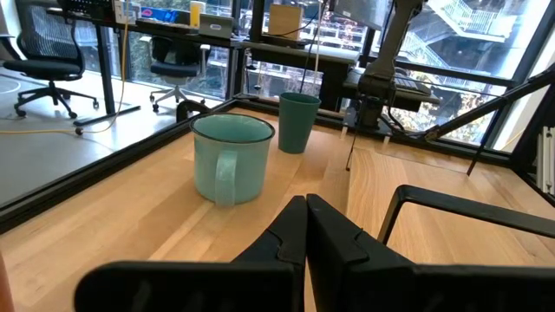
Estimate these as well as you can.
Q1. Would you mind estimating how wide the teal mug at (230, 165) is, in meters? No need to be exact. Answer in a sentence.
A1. A grasp on the teal mug at (230, 165) requires a jaw opening of about 0.09 meters.

